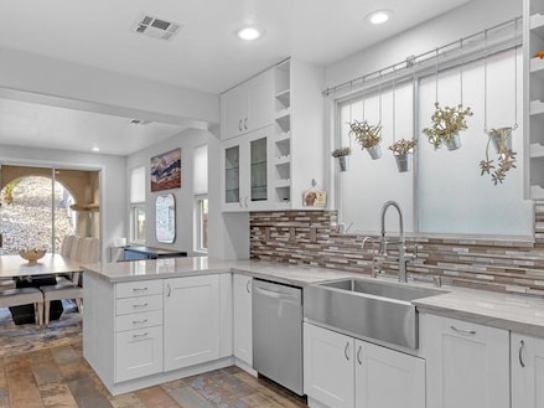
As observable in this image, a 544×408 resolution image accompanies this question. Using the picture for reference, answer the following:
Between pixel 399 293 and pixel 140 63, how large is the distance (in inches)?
99.3

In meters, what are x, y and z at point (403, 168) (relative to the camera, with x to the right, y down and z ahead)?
(0.81, -0.22, 2.54)

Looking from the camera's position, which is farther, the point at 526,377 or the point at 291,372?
the point at 291,372

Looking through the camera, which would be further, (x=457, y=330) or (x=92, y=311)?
(x=92, y=311)

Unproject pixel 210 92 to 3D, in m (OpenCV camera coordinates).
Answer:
(-0.61, -1.06, 3.80)

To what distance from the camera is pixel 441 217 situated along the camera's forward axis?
8.52ft

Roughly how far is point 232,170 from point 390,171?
1482 mm

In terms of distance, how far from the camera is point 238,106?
3.62m

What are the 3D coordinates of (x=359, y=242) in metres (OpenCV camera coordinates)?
(0.64, 0.29, 2.98)

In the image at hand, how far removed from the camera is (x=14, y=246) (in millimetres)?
6275

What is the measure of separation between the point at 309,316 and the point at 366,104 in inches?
64.0

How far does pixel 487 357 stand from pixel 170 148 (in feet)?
16.7

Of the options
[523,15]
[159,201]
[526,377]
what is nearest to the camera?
[526,377]

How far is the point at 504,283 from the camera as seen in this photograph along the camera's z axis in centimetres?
221

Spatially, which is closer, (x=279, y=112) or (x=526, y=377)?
(x=526, y=377)

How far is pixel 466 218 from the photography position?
2.48 meters

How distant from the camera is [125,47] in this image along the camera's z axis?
279 centimetres

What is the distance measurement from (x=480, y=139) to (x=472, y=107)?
0.20m

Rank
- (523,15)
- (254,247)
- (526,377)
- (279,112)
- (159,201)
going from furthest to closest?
(159,201)
(254,247)
(279,112)
(523,15)
(526,377)

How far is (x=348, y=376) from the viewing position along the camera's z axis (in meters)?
2.24

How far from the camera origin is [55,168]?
6.69m

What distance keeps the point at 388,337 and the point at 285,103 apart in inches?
79.5

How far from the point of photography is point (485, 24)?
2.37m
